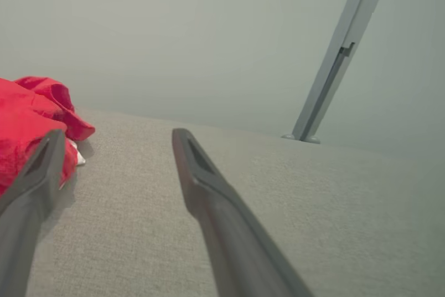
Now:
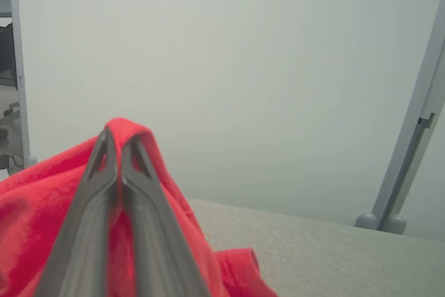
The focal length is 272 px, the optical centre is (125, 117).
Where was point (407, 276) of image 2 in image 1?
[307, 166]
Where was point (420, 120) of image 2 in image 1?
[342, 49]
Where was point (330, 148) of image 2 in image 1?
[262, 74]
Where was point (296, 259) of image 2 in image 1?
[216, 153]
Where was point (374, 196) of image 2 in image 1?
[295, 119]
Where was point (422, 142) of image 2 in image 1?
[340, 70]
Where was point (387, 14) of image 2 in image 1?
out of view
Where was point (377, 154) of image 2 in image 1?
[302, 80]
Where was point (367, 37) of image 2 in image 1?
out of view
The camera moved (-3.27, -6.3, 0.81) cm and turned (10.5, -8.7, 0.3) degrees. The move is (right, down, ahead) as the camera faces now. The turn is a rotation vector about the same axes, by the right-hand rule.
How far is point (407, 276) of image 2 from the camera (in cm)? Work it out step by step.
Match in image 1: (307, 166)
Lens distortion: too large to triangulate
Depth by eye ≈ 31.0 cm
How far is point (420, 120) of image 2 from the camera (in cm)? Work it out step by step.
Match in image 1: (342, 49)
Lens distortion: too large to triangulate
Depth by eye ≈ 57.0 cm
